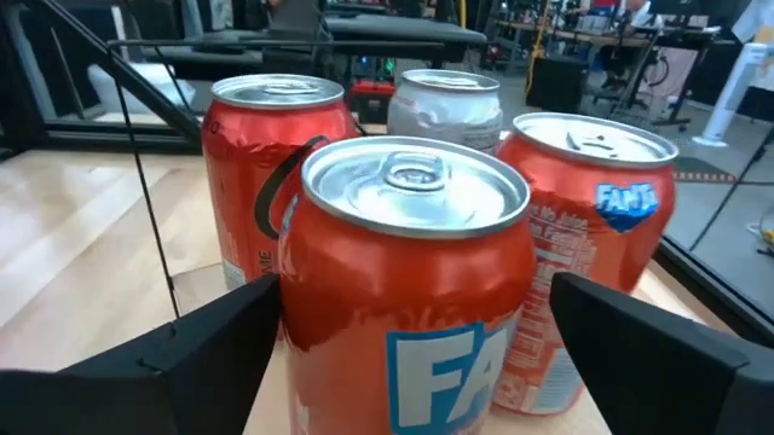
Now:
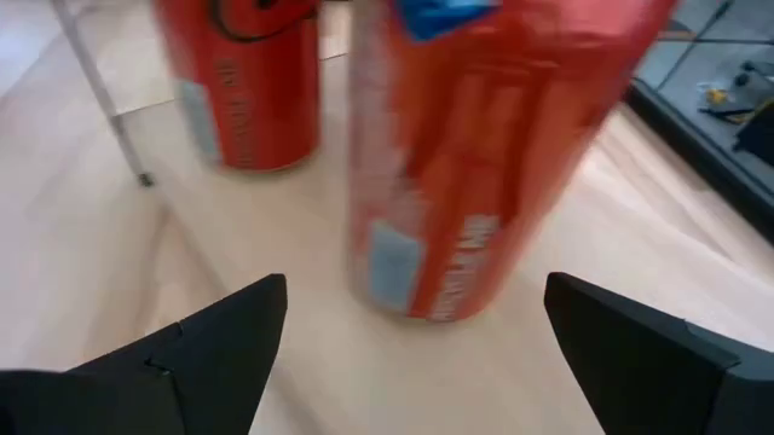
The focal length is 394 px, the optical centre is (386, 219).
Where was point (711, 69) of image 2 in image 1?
[759, 209]
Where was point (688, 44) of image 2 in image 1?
[730, 186]
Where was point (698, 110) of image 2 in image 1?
[756, 251]
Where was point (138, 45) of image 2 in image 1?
[205, 202]
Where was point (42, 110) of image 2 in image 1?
[116, 260]
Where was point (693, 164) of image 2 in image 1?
[738, 337]
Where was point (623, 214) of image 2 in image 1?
hidden
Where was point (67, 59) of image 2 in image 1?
[146, 214]
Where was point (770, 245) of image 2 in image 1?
out of view
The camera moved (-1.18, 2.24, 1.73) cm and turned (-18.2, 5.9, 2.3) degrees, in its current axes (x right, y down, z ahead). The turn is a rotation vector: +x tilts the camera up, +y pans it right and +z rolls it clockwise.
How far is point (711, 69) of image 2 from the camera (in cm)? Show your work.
Same point in image 1: (759, 209)
Lens distortion: small
Without the rotation = (759, 209) rotated by (18.2, -5.9, -2.3) degrees = (706, 71)
Disparity in x = 706 - 711 = -5 px, too small to triangulate
Depth by eye ~ 222.1 cm
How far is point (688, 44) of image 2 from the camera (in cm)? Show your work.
Same point in image 1: (730, 186)
Lens distortion: small
Without the rotation = (730, 186) rotated by (18.2, -5.9, -2.3) degrees = (684, 47)
Disparity in x = 684 - 688 = -4 px, too small to triangulate
Depth by eye ~ 244.7 cm
